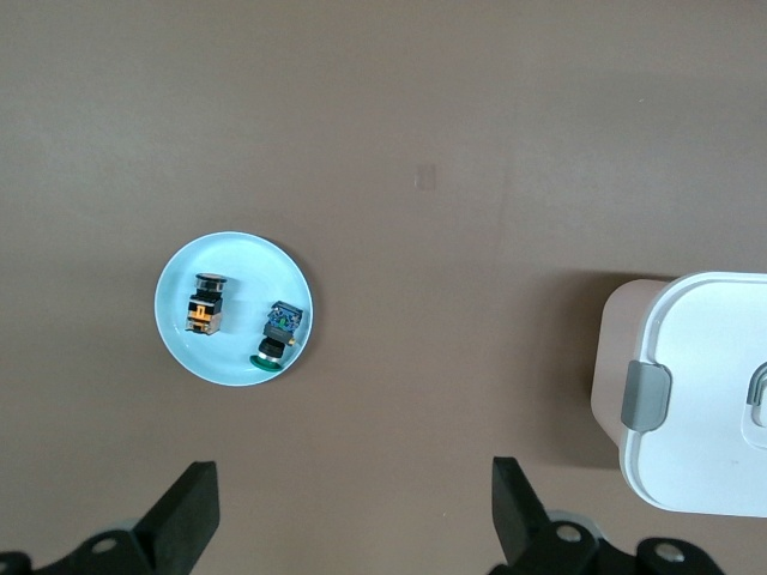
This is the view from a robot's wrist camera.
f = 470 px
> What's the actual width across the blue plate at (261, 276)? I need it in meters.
About 0.185 m.
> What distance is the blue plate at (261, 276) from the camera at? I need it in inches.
About 21.8 in.
